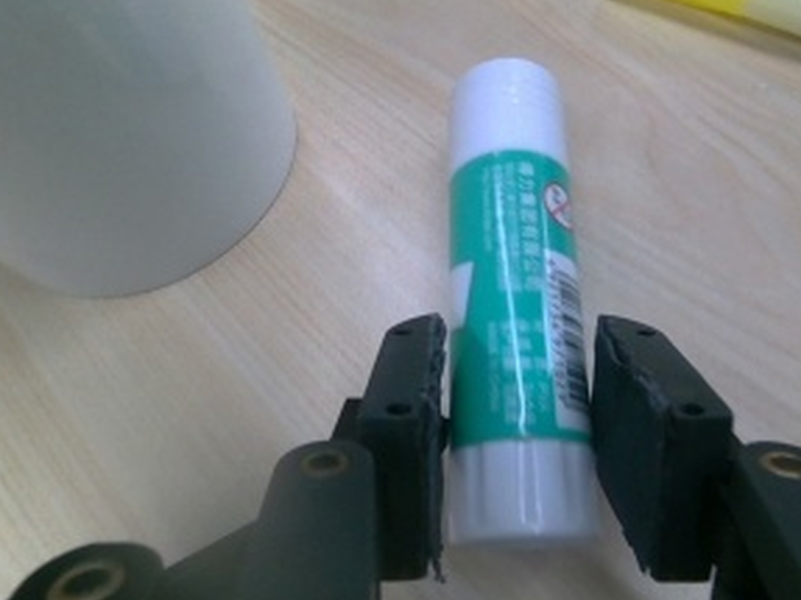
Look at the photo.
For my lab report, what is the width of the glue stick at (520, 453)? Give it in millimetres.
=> 20 millimetres
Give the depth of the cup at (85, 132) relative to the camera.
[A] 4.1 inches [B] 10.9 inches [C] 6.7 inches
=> [A]
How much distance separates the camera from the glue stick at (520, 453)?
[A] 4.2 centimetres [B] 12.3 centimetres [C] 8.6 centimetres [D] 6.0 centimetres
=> [C]
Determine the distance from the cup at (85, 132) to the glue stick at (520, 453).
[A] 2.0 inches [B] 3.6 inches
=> [B]
